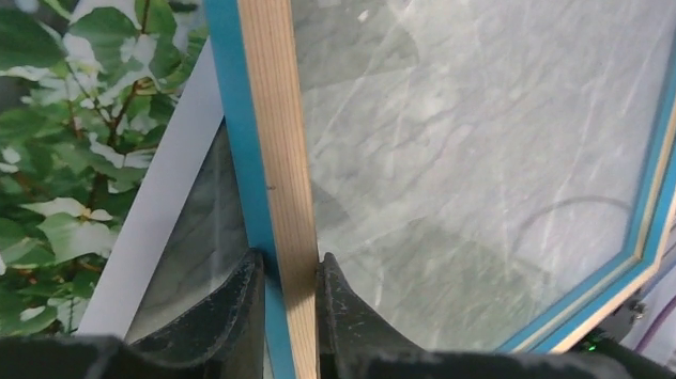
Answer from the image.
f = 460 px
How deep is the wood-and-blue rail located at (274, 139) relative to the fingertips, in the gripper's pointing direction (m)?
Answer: Around 0.012 metres forward.
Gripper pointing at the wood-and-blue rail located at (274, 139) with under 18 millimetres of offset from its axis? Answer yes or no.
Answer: no
